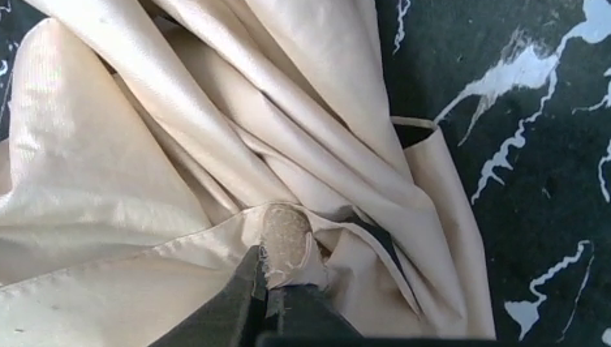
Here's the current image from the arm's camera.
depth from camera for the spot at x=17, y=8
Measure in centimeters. 20.7 cm.
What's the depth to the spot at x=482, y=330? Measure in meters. 0.134 m.
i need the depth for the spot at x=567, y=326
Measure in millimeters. 134 mm.
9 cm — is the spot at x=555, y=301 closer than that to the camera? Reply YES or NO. NO.
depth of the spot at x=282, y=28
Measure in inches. 4.7 in.
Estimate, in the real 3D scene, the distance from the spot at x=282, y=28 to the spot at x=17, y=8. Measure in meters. 0.138 m.
